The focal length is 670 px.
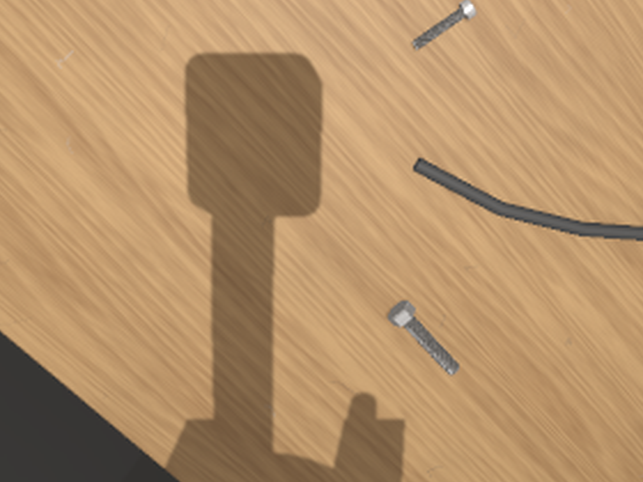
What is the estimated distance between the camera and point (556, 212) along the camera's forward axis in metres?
0.24

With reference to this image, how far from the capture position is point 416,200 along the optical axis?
0.795 feet

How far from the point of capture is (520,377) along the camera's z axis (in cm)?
26.5

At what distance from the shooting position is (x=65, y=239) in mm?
246

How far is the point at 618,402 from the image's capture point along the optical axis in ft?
0.88

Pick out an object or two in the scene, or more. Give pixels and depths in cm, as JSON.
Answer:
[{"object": "bolt", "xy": [421, 336], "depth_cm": 25.1}]

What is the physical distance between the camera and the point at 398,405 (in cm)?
26.9

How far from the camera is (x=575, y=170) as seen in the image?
239 mm

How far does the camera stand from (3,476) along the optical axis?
620 mm
